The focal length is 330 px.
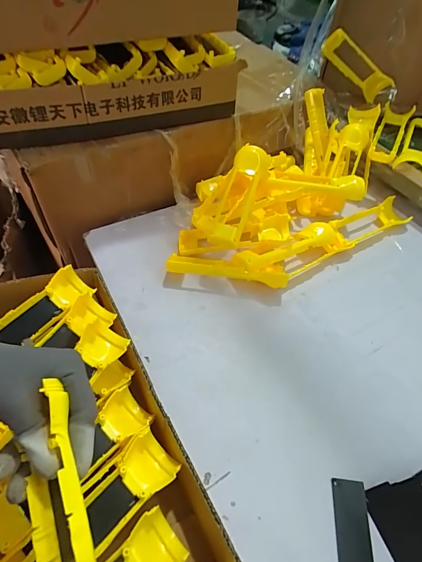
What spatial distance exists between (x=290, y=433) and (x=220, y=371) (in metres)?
0.098

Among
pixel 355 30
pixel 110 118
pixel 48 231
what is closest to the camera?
pixel 110 118

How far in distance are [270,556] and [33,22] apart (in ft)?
1.911

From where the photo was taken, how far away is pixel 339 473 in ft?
1.069

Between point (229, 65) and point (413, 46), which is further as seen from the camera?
point (413, 46)

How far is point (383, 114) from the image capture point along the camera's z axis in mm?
607

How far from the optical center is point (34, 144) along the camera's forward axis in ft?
1.397

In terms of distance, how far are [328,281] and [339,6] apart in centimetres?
51.1

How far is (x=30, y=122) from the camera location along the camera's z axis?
404 mm

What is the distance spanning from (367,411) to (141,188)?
0.429m

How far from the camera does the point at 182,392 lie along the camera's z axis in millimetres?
369

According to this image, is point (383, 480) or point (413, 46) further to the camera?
point (413, 46)

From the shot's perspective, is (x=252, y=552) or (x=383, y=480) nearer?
(x=252, y=552)

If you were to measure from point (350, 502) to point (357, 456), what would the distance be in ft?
0.143

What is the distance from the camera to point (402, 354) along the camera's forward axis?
41.4 cm

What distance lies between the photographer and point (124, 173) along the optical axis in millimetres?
479

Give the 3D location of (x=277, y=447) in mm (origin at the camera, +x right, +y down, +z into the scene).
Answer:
(69, 172, 339)

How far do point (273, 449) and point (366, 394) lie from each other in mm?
129

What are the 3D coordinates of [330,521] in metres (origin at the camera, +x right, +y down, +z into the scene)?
(0.110, 0.223, 0.303)

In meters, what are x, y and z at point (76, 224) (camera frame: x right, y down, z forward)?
(-0.204, -0.086, 0.495)

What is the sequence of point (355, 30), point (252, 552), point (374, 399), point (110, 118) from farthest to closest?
point (355, 30), point (110, 118), point (374, 399), point (252, 552)

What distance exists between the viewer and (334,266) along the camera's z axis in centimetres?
50.5

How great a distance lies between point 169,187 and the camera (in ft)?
1.728
